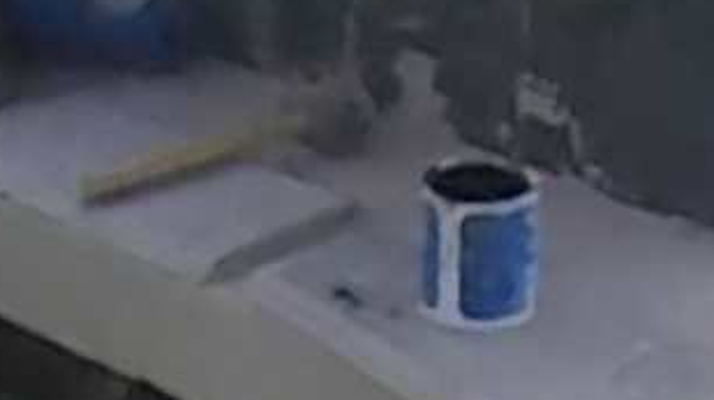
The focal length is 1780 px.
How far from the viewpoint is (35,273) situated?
1796 millimetres

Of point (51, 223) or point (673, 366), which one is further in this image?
point (51, 223)

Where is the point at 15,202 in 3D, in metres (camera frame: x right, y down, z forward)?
(-0.334, 0.003, 1.773)

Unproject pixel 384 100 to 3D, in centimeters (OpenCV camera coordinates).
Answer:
(2.9, -10.5, 188.0)

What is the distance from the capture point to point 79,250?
68.40 inches

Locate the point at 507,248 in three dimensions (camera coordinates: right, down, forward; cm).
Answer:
(12.7, 4.1, 149.7)

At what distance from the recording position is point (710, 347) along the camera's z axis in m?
1.486

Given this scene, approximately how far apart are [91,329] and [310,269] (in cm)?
26.3

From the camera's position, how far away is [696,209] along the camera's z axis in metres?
1.676

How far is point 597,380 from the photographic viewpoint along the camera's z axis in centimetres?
146.6

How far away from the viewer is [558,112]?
1797 mm

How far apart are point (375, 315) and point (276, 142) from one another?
1.279ft

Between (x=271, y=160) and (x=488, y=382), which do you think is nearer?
(x=488, y=382)

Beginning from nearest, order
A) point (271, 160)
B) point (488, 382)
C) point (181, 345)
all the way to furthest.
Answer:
point (488, 382) → point (181, 345) → point (271, 160)

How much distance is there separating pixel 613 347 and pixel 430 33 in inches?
24.48

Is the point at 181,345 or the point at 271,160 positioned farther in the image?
the point at 271,160

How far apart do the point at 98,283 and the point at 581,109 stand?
0.505 m

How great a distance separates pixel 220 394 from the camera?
5.554 feet

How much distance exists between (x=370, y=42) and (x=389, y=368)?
49.6 cm

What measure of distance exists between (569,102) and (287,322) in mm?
392

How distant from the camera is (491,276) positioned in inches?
58.87

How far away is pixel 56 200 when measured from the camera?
1.736 meters

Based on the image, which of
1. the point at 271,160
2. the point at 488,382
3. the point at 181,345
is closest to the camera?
the point at 488,382
